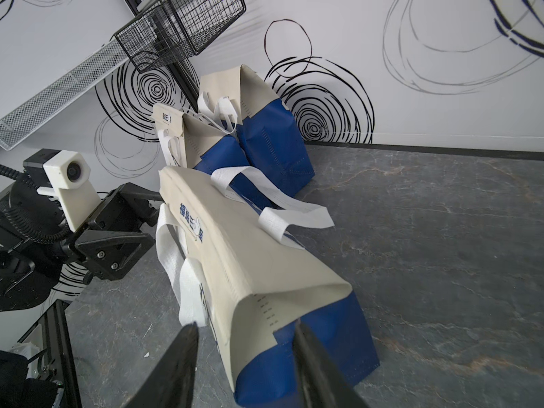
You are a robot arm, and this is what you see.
**Question:** the bag near (268, 133) less than 200 mm from the end effector fingertips
Answer yes or no.
**Answer:** no

